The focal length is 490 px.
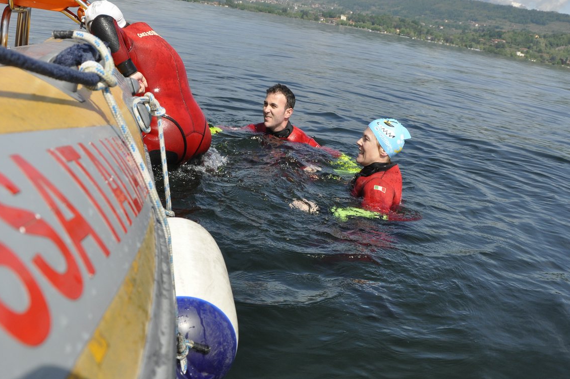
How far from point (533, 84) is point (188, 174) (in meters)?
26.8

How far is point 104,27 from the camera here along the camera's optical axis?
4051mm

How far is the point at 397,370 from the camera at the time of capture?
120 inches

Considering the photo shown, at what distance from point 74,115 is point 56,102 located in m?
0.08

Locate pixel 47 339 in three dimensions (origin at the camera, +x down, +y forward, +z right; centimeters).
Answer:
(33, 108, -53)

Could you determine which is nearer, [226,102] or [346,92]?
[226,102]

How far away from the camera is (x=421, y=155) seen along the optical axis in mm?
8372

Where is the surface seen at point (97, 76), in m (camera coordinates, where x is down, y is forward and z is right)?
(-0.45, 1.92, -0.74)

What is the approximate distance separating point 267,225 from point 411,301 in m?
1.46

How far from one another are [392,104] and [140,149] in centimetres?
1083

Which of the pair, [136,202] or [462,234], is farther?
[462,234]

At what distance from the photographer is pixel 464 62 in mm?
37900

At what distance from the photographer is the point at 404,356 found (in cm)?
317

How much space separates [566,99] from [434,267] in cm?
2083

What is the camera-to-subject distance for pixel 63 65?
1.92 metres

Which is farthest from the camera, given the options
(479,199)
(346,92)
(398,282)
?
(346,92)

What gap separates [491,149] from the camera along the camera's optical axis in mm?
9465

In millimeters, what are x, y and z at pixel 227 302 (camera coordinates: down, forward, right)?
(559, 2449, -288)

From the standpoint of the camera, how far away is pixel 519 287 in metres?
4.26

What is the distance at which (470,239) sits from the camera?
16.7 feet

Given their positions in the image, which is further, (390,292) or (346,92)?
(346,92)

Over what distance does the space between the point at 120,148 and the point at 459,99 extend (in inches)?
619

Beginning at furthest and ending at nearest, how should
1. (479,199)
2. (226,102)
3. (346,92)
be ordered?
1. (346,92)
2. (226,102)
3. (479,199)
